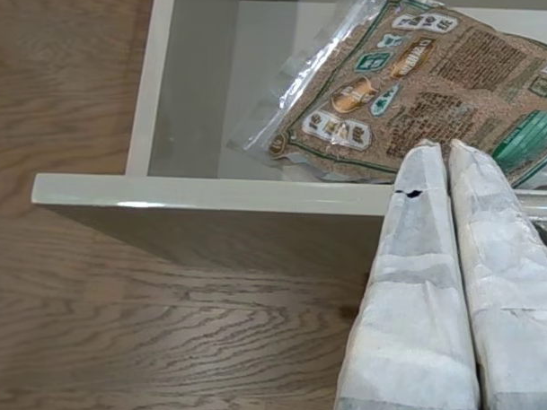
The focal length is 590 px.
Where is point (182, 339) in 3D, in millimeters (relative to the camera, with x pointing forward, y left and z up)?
(884, 126, -194)

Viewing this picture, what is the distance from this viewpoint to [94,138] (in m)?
1.004

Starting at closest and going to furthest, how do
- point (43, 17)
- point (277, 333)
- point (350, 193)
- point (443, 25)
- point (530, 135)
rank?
point (350, 193) < point (530, 135) < point (443, 25) < point (277, 333) < point (43, 17)

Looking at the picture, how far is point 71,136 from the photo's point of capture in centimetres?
101.3

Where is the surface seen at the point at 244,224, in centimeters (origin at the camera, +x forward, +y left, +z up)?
(34.4, 1.5, -1.1)

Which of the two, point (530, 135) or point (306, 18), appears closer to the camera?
point (530, 135)

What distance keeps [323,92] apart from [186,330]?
1.590 feet

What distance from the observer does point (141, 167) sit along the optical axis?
1.279 ft

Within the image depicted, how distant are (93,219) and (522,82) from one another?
1.070 feet

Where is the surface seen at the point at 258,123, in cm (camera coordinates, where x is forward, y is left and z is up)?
(54.9, 1.3, 7.5)

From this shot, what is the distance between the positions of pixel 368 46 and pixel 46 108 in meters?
0.669

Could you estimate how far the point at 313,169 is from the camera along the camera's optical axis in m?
0.507

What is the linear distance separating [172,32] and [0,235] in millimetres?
684

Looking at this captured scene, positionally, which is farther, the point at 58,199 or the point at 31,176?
the point at 31,176

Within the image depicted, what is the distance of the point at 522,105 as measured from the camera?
42.5 centimetres

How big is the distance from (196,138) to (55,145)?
0.601 meters

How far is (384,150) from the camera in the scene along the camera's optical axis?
458mm

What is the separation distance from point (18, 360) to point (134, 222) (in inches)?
26.27

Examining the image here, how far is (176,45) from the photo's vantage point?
1.409 feet

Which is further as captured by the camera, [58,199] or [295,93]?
[295,93]

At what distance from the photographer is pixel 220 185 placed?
32.0cm

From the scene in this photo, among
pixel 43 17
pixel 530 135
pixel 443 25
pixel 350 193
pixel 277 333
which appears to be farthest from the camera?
pixel 43 17

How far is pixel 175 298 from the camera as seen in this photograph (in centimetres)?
90.2
